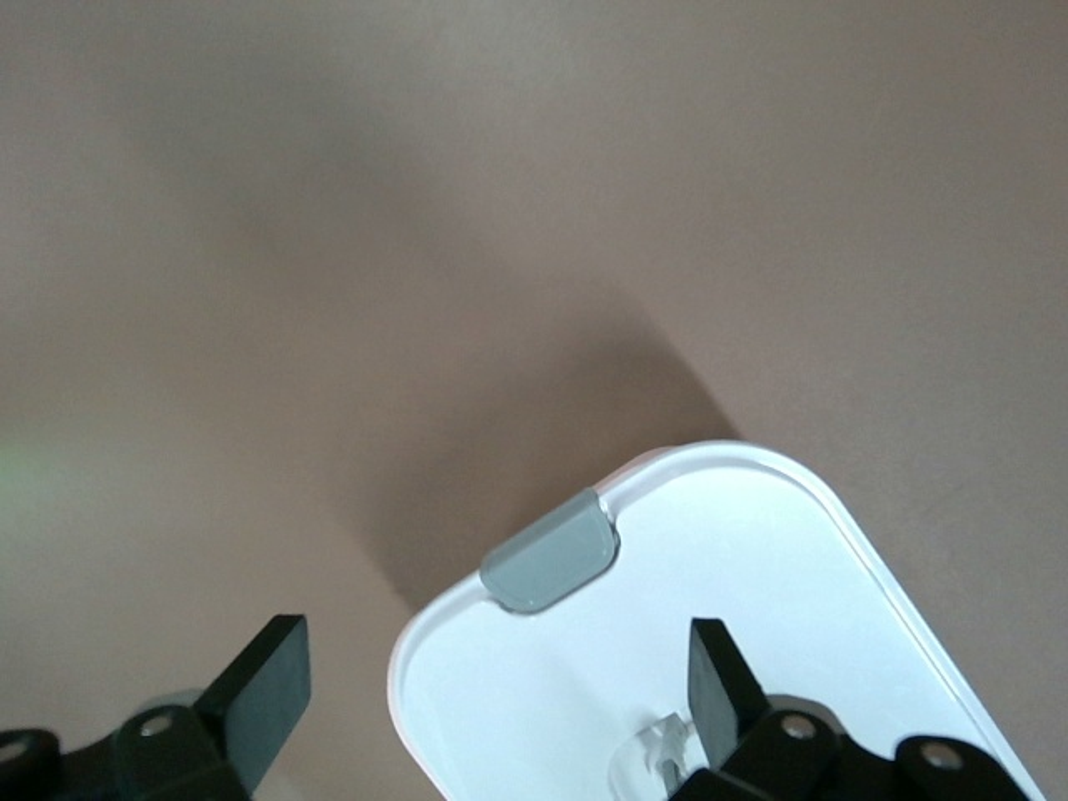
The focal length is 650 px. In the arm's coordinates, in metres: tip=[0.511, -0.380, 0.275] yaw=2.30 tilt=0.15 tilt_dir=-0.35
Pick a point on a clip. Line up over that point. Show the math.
Clip: pixel (551, 551)
Going straight down, the gripper lands at: (577, 435)
Offset right in the image ≈ 0.000 m
Offset up in the image ≈ -0.020 m
Image right, in the arm's axes = (cos(yaw), sin(yaw)) = (cos(2.30), sin(2.30)) = (-0.666, 0.746)
Image up, in the arm's axes = (-sin(yaw), cos(yaw)) = (-0.746, -0.666)
Move = offset right * image right + offset up * image up = 0.000 * (-0.666, 0.746) + (-0.020) * (-0.746, -0.666) = (0.015, 0.013) m
Target = tip + move = (0.511, -0.380) + (0.015, 0.013) = (0.526, -0.367) m
Length of the move = sqrt(0.015^2 + 0.013^2) = 0.01985 m
Lined up already (within 0.02 m)? 0.01985 < 0.02, so yes
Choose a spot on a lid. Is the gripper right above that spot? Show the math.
Lid: pixel (753, 569)
Going straight down, the gripper lands at: (577, 435)
Offset right in the image ≈ 0.088 m
Offset up in the image ≈ -0.029 m
Image right, in the arm's axes = (cos(yaw), sin(yaw)) = (cos(2.30), sin(2.30)) = (-0.666, 0.746)
Image up, in the arm's axes = (-sin(yaw), cos(yaw)) = (-0.746, -0.666)
Move = offset right * image right + offset up * image up = 0.088 * (-0.666, 0.746) + (-0.029) * (-0.746, -0.666) = (-0.037, 0.085) m
Target = tip + move = (0.511, -0.380) + (-0.037, 0.085) = (0.474, -0.295) m
Length of the move = sqrt((-0.037)^2 + 0.085^2) = 0.093 m
Lined up (within 0.02 m)? 0.093 >= 0.02, so no
